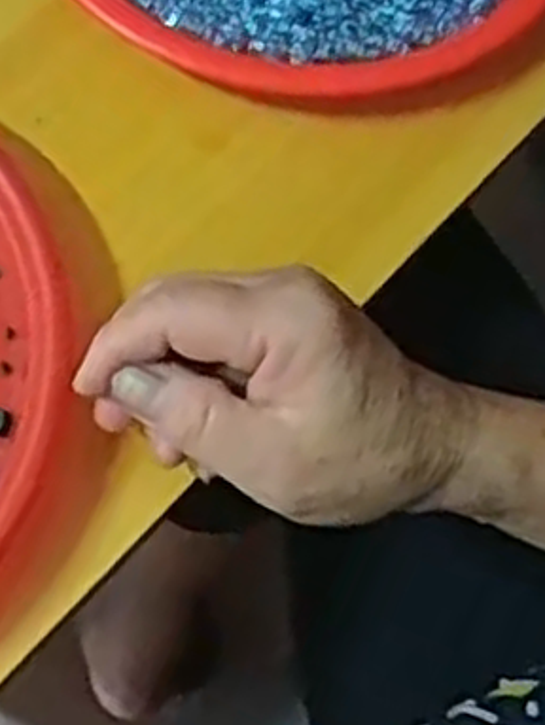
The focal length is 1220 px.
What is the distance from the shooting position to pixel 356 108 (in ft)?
1.531

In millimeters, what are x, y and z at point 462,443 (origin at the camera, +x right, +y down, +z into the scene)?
(56, 23, 377)

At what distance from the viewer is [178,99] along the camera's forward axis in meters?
0.443

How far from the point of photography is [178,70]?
44.3cm

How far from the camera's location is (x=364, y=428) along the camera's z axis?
0.360m

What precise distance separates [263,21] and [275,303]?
0.152m

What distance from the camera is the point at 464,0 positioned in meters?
0.475

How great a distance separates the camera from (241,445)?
36.1 cm

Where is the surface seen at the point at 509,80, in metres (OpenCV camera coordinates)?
(0.092, -0.109, 0.477)

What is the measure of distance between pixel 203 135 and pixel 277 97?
0.105ft

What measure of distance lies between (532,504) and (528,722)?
63 millimetres

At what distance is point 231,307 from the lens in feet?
1.162

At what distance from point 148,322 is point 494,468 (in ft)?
0.374

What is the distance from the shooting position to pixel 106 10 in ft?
1.452

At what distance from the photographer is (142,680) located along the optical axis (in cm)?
80.1

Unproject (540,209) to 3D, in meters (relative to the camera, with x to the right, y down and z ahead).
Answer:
(0.218, -0.127, 1.024)
